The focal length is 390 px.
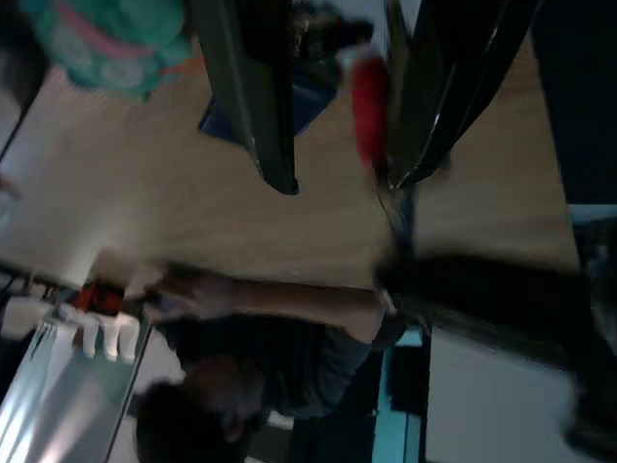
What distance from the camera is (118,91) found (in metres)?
0.243

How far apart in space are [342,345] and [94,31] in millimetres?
663

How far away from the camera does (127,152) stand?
37.1cm

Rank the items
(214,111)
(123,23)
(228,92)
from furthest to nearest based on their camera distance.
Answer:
(214,111) > (123,23) > (228,92)

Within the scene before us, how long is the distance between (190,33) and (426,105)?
0.204 m

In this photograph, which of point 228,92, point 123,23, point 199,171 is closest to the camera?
point 228,92

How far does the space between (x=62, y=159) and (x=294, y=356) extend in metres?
0.587

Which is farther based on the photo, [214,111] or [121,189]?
[121,189]

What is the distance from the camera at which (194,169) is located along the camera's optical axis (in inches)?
14.89

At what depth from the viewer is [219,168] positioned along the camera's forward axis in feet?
1.210

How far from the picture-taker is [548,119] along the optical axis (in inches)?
9.72

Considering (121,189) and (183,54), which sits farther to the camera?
(121,189)

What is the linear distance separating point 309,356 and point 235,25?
79.6cm

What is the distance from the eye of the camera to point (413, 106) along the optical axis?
78 mm

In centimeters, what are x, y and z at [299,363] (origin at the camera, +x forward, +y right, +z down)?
(81.1, -1.8, 28.0)

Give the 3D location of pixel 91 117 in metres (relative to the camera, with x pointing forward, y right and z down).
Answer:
(0.327, -0.183, -0.096)

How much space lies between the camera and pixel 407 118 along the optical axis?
0.082 meters

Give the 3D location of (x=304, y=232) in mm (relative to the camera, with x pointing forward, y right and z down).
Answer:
(472, -5, 2)

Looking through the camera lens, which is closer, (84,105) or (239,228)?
(84,105)

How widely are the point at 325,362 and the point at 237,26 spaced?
783mm

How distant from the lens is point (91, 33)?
20.0cm

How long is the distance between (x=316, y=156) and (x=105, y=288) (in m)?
0.821

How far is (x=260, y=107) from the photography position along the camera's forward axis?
0.235ft
